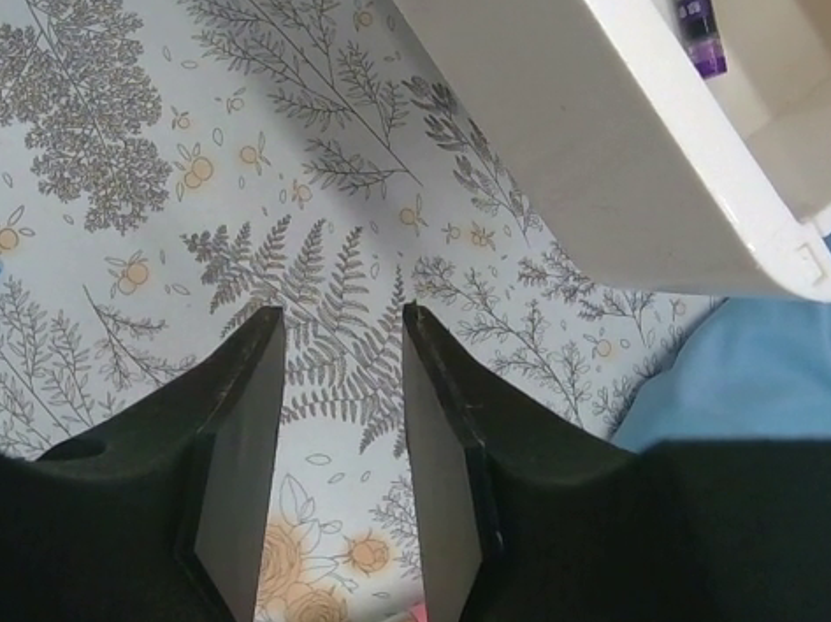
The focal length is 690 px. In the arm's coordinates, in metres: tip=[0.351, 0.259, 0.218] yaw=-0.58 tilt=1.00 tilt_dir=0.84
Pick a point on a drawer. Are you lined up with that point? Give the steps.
Drawer: pixel (677, 181)
Spot straight below the gripper: (258, 315)
Offset right in the image ~ 0.070 m
Offset up in the image ~ 0.029 m
Image right, in the arm's axes = (cos(yaw), sin(yaw)) = (cos(-0.58), sin(-0.58)) = (0.836, -0.548)
Image up, in the arm's axes = (-sin(yaw), cos(yaw)) = (0.548, 0.836)
Move = offset right * image right + offset up * image up = 0.070 * (0.836, -0.548) + 0.029 * (0.548, 0.836) = (0.074, -0.014) m
Target = tip + move = (0.351, 0.259) + (0.074, -0.014) = (0.425, 0.245) m
Distance to move = sqrt(0.074**2 + (-0.014)**2) = 0.075 m
Lined up (within 0.02 m)? 0.075 >= 0.02, so no
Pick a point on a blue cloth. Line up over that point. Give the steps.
Blue cloth: pixel (772, 369)
Spot straight below the gripper: (258, 315)
Offset right in the image ~ 0.281 m
Offset up in the image ~ -0.031 m
Image right, in the arm's axes = (cos(yaw), sin(yaw)) = (cos(-0.58), sin(-0.58)) = (0.836, -0.548)
Image up, in the arm's axes = (-sin(yaw), cos(yaw)) = (0.548, 0.836)
Move = offset right * image right + offset up * image up = 0.281 * (0.836, -0.548) + (-0.031) * (0.548, 0.836) = (0.218, -0.180) m
Target = tip + move = (0.351, 0.259) + (0.218, -0.180) = (0.569, 0.079) m
Distance to move = sqrt(0.218**2 + (-0.180)**2) = 0.283 m
Lined up before moving (within 0.02 m)? 0.283 >= 0.02, so no
